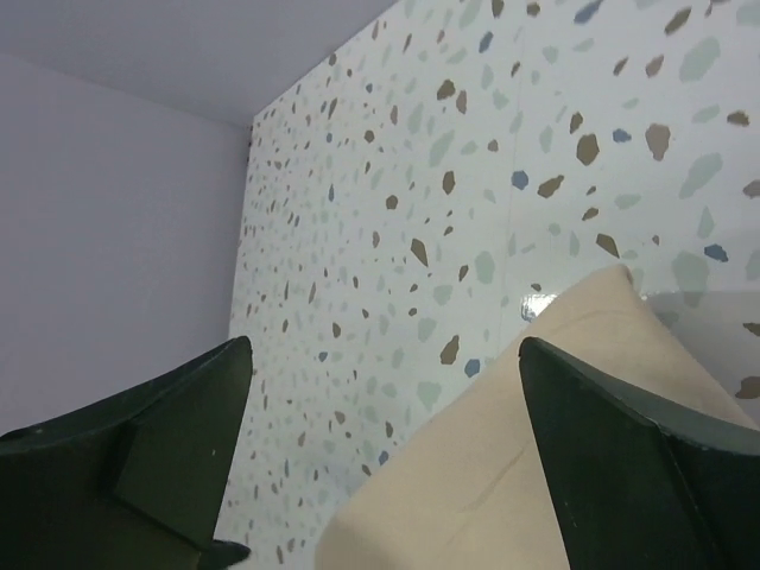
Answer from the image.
Aligning the TCP with the fabric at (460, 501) requires a shift to the right.
Seen from the camera, the fabric lies at a depth of 23.3 cm.
